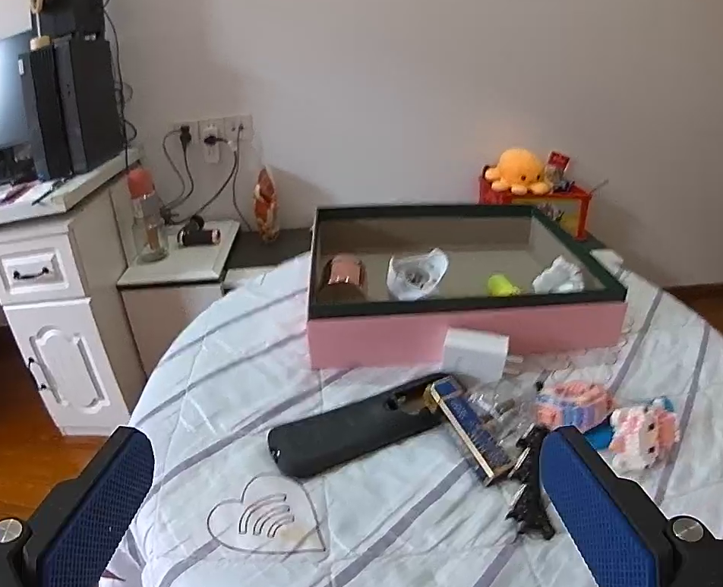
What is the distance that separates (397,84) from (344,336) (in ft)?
3.872

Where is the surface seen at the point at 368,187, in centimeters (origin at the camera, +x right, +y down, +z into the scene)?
(2.4, -34.0, 147.4)

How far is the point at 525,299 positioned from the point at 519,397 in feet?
0.266

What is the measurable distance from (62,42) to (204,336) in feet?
3.263

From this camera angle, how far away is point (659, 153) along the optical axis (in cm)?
149.5

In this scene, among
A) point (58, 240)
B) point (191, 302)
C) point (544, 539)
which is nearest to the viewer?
point (544, 539)

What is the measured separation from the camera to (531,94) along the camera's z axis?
1372 millimetres

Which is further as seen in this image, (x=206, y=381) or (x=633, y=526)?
(x=206, y=381)

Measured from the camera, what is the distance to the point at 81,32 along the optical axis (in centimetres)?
93.6

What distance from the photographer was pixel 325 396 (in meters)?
0.343

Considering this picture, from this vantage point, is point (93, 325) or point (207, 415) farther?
point (93, 325)

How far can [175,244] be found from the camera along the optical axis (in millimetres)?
1299

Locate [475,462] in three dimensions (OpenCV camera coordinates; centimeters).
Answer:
(7.1, 10.5, 27.4)

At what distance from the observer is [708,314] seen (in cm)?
173.1

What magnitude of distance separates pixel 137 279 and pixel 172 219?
1.140 ft

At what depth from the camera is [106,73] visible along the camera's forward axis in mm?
1090

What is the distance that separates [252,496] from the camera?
0.258m

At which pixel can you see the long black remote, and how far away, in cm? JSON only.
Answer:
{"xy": [355, 430], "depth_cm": 29.8}
